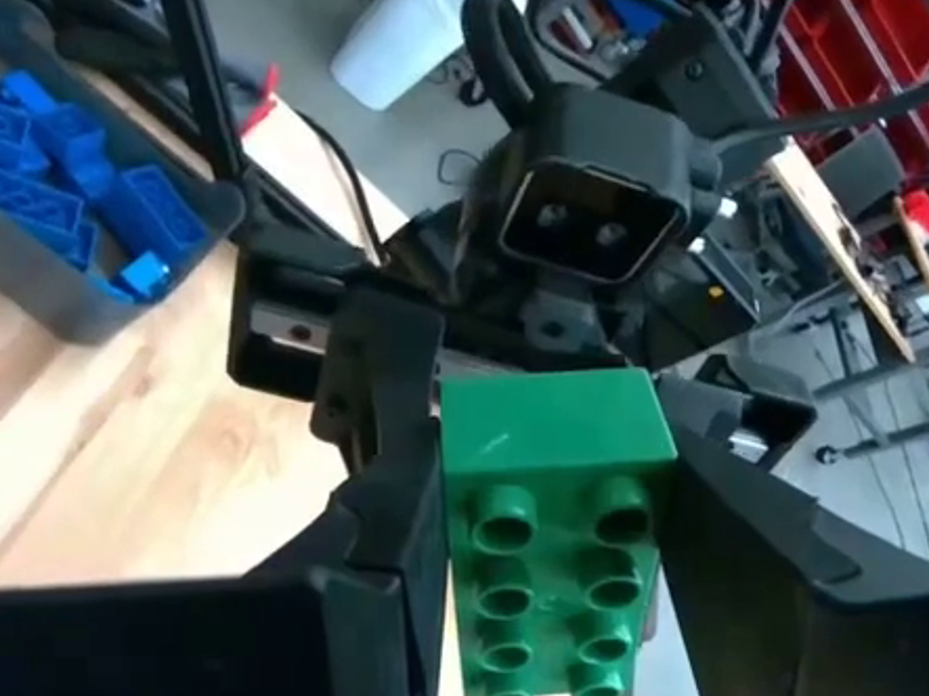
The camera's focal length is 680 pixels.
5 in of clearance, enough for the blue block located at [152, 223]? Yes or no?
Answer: yes
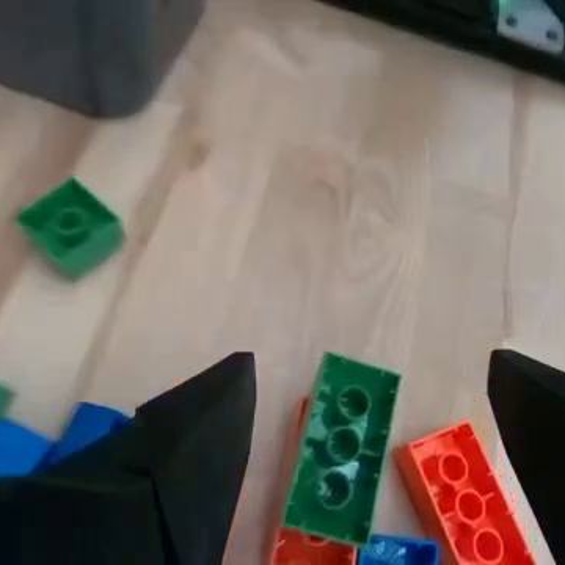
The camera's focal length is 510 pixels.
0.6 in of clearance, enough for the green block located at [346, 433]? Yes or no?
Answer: no
